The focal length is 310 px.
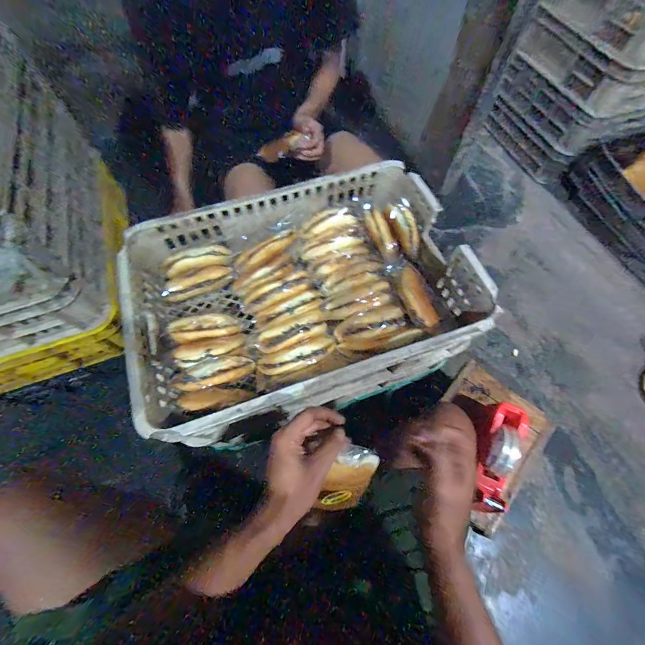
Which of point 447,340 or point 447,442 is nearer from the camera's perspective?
point 447,442

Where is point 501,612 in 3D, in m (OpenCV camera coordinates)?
(0.389, 0.632, 0.675)

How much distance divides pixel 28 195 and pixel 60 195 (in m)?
0.114

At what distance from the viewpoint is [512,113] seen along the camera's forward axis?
112.9 cm

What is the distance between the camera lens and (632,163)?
3.113 ft

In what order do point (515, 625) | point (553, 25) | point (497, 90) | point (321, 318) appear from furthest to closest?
point (497, 90) > point (553, 25) > point (515, 625) > point (321, 318)

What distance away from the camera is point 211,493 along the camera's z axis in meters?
0.772

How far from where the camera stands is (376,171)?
2.206 feet

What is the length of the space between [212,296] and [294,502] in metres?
0.475

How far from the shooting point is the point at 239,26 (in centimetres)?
66.4

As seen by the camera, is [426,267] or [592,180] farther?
[592,180]

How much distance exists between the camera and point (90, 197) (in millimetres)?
720

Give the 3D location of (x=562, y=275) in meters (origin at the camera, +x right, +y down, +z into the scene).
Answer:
(0.861, -0.168, 1.110)

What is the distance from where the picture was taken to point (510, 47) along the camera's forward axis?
1034 millimetres

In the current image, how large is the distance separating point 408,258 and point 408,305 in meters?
0.117

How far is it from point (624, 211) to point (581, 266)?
19.5 cm

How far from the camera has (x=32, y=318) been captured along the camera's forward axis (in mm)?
554

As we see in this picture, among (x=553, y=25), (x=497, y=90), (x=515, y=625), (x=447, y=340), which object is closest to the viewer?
(x=447, y=340)

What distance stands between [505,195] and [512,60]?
431 mm

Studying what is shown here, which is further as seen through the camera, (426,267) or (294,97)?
(294,97)

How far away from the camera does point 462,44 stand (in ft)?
2.830

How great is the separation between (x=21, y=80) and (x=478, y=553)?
1.380 m

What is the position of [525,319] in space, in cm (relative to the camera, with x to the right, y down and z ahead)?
(66.2, -1.1, 101.1)
